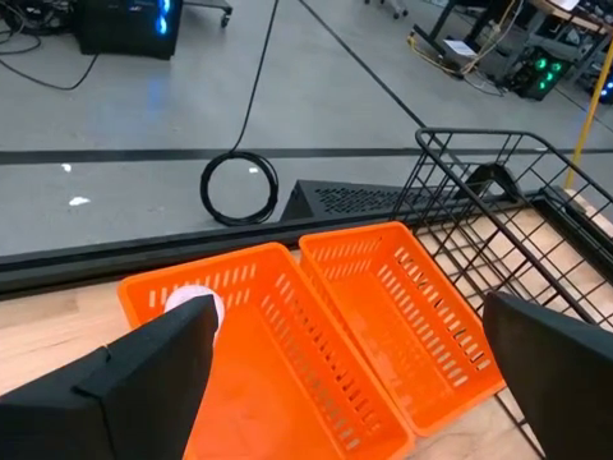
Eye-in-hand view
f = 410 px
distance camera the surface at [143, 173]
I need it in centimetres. 159.6 cm
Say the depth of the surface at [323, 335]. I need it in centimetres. 27.6 cm
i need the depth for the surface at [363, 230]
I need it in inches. 13.6 in
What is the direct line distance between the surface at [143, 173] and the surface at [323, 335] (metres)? 1.493 m
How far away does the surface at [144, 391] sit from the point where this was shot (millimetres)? 70 mm
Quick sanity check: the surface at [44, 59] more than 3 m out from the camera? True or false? False
